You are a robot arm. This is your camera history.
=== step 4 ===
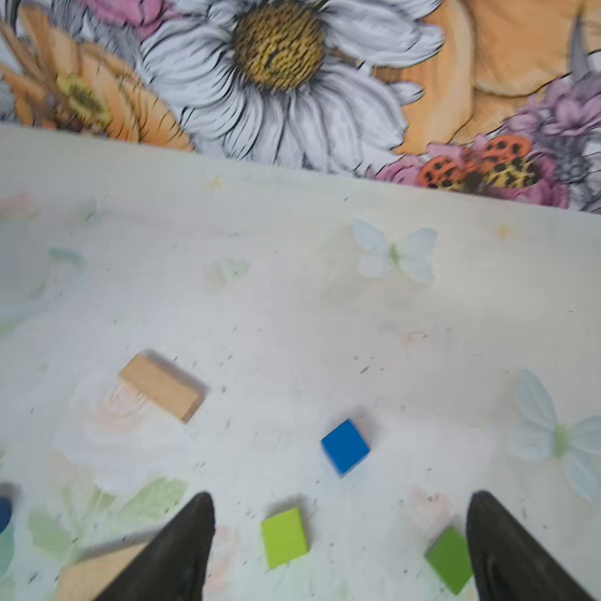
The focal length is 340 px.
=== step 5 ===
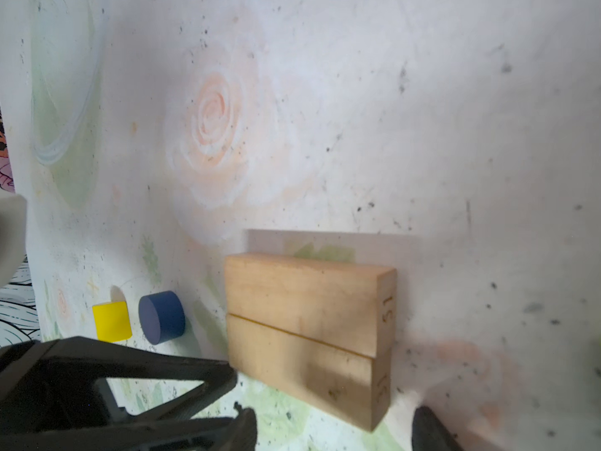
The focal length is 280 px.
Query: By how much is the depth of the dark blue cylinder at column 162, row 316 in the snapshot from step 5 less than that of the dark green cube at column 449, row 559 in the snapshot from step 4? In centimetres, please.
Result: 8.0
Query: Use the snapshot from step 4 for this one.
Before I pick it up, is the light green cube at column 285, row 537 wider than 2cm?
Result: Yep.
